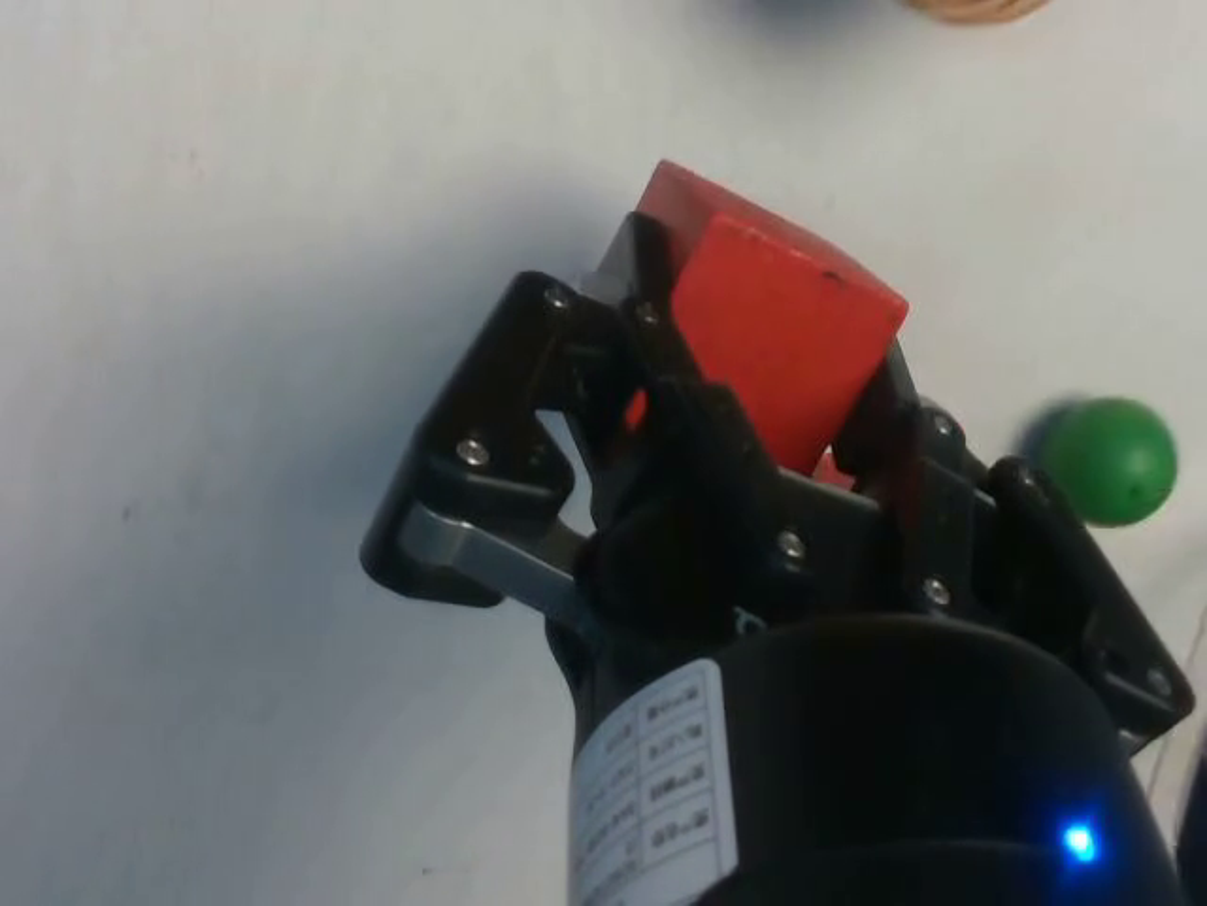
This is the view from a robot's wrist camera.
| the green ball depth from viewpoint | 38 cm |
